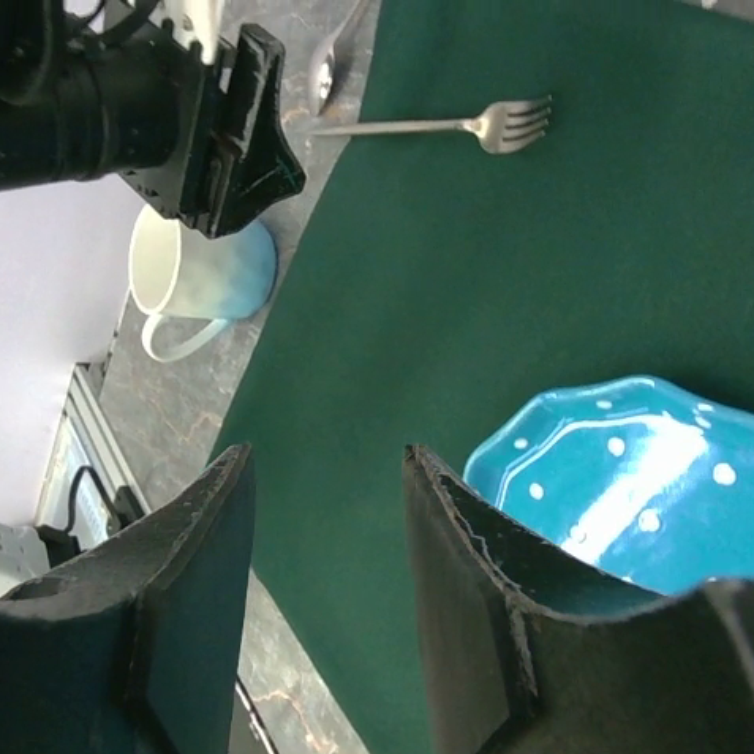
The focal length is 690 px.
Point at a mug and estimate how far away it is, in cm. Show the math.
Pixel: (201, 277)
Opposite edges: (131, 282), (267, 298)
Span in pixels = sqrt((267 - 131)^2 + (298 - 282)^2) = 137 px
Real span: about 10.8 cm
Depth = focal length * real span / span in pixels = 690 * 10.8 / 137 = 54.4 cm
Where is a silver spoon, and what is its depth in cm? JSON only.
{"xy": [331, 62], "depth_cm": 49.1}
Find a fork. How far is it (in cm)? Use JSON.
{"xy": [508, 127], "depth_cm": 36.5}
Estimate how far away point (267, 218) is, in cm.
55.4
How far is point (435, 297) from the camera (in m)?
0.409
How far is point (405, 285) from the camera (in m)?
0.426
